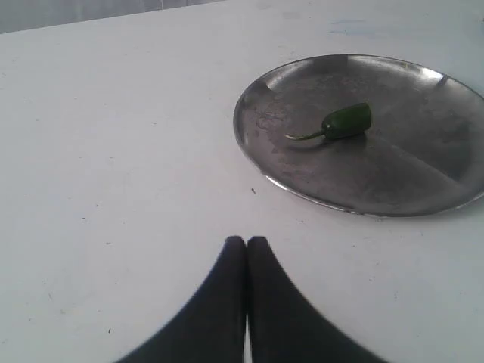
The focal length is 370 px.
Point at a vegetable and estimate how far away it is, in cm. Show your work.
Location: (350, 121)
Edges: (295, 139), (370, 114)
Size in pixels = sqrt((370 - 295)**2 + (139 - 114)**2) = 79 px
True size ~ 7.7 cm
Depth = focal length * true size / size in pixels = 370 * 7.7 / 79 = 36.1 cm
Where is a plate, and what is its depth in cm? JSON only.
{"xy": [416, 164], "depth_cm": 33.5}
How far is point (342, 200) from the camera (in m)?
0.307
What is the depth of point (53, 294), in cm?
25.4
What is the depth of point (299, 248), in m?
0.273
